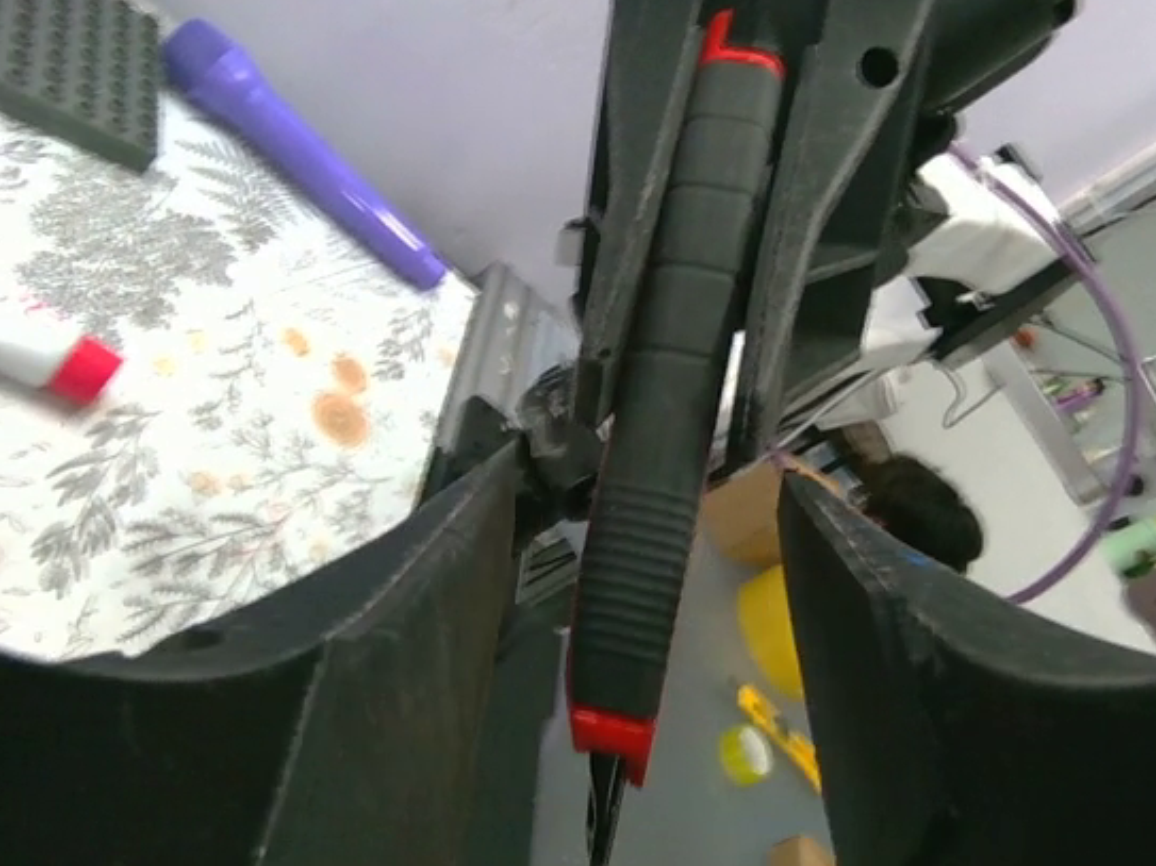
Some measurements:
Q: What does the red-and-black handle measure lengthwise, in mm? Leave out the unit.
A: 124
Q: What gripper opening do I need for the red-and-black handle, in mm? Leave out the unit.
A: 16
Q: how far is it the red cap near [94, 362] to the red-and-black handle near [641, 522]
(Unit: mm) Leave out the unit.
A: 340
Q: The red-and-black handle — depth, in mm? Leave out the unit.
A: 126
